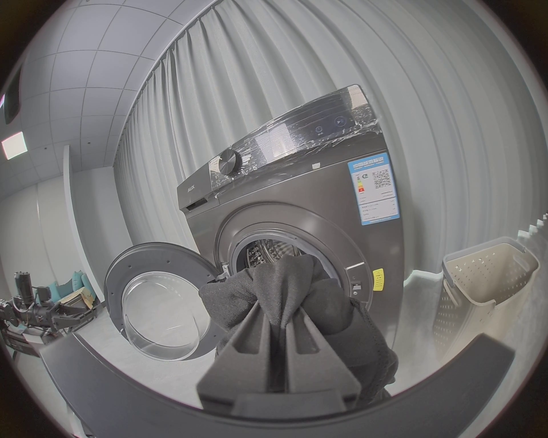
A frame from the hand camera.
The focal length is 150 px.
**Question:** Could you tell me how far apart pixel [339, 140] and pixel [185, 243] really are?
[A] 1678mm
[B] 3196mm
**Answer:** [A] 1678mm

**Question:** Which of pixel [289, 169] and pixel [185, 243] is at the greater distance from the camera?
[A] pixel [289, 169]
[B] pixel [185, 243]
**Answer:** [B] pixel [185, 243]

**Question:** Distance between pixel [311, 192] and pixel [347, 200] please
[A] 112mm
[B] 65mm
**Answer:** [B] 65mm

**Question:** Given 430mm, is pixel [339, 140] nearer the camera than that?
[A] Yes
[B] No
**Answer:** [A] Yes

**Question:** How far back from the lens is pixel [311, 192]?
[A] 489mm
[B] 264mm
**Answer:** [B] 264mm

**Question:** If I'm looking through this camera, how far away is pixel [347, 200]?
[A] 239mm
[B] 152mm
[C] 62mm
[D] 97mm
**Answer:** [A] 239mm

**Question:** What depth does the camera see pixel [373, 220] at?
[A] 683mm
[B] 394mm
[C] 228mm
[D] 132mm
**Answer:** [C] 228mm

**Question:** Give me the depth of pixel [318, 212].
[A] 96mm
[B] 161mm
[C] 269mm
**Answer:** [C] 269mm

